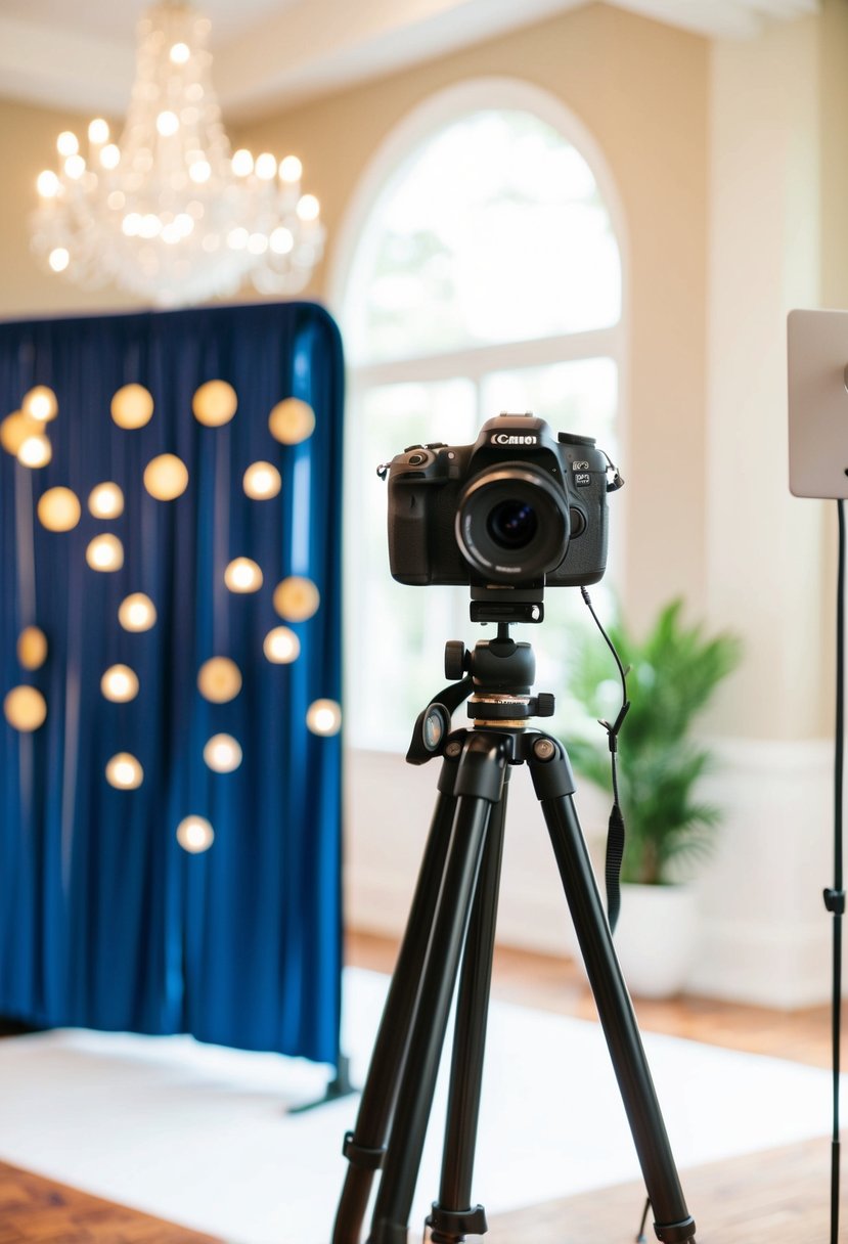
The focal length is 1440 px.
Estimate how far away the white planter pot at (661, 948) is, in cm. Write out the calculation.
Edge pixels: (656, 886), (656, 998)
Real size ~ 31.3 cm
Apparent size = 998 - 886 = 112 px
Distance = focal length * real size / apparent size = 1440 * 31.3 / 112 = 402.4 cm
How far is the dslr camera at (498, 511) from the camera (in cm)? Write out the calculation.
Edge pixels: (377, 472), (618, 473)
Real size ~ 29.2 cm
Apparent size = sqrt((618 - 377)**2 + (473 - 472)**2) = 241 px
Distance = focal length * real size / apparent size = 1440 * 29.2 / 241 = 174.5 cm
